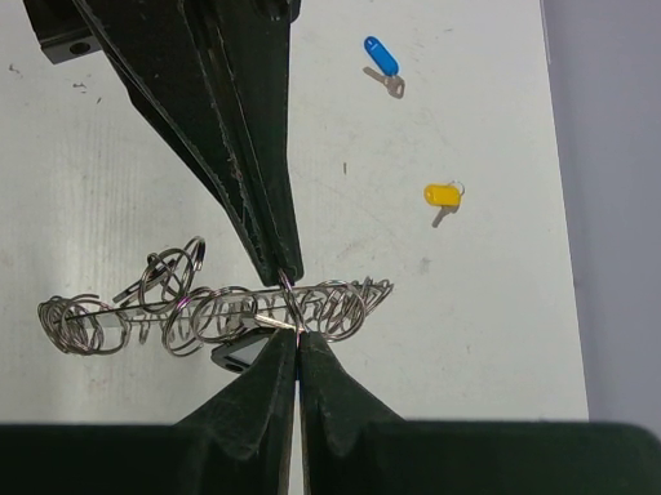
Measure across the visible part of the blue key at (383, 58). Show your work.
True size ≈ 4.9 cm
Opposite edges: (367, 37), (396, 75)
Apparent size = √((396 − 367)² + (75 − 37)²) = 48 px
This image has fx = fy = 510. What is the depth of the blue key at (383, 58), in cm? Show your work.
Depth = focal length × true size ÷ apparent size = 510 × 4.9 ÷ 48 = 52.1 cm
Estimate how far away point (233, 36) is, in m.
0.107
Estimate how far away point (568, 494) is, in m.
0.031
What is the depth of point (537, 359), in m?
0.591
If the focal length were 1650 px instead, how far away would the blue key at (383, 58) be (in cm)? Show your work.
Depth = focal length × true size ÷ apparent size = 1650 × 4.9 ÷ 48 = 168.4 cm
